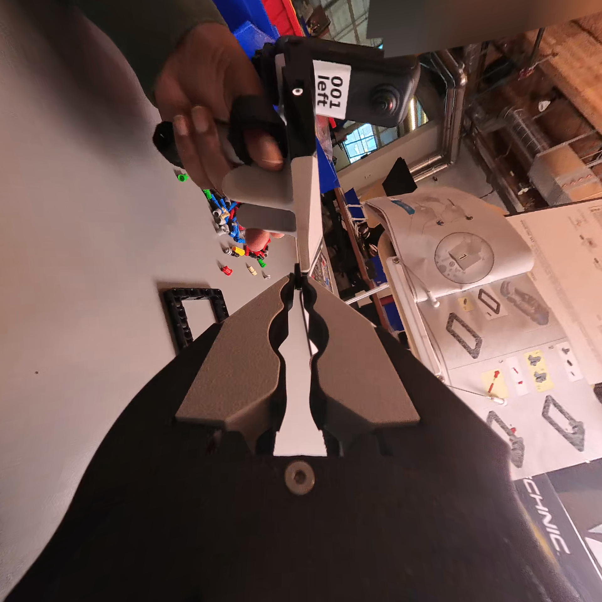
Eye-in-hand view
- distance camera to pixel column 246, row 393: 0.070 m.
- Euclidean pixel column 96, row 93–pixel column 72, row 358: 0.199 m.
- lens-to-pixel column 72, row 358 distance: 0.124 m.
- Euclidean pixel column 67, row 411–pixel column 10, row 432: 0.018 m.
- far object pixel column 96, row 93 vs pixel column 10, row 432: Pixel column 96, row 93.
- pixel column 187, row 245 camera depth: 0.223 m.
